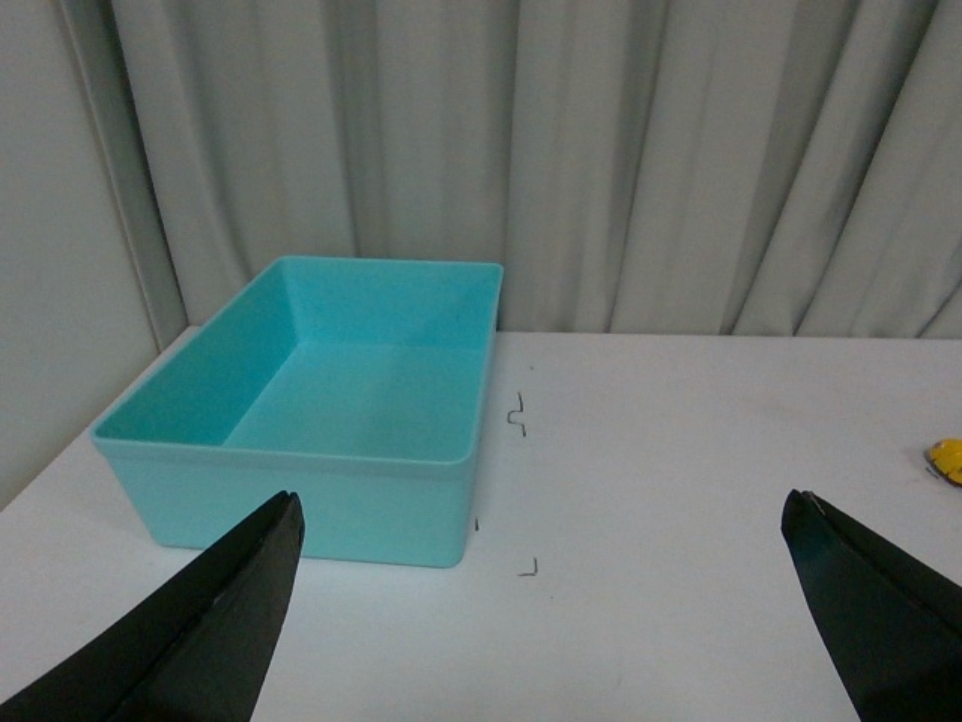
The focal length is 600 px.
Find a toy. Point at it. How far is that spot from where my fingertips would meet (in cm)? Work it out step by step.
Where the fingertips would meet: at (533, 496), depth ≈ 10.2 cm
Toy: at (947, 461), depth ≈ 49.4 cm
Ahead = object depth − fingertip depth = 49.4 − 10.2 = 39.2 cm
Right of the fingertips ≈ 38.0 cm
Down from the fingertips ≈ 5.4 cm
Distance = √(ahead² + right² + down²) = √(39.2² + 38.0² + 5.4²) = 54.9 cm
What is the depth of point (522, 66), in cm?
51.8
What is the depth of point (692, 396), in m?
0.60
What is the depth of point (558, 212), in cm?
59.6
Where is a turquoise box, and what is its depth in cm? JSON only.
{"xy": [325, 405], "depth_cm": 56.9}
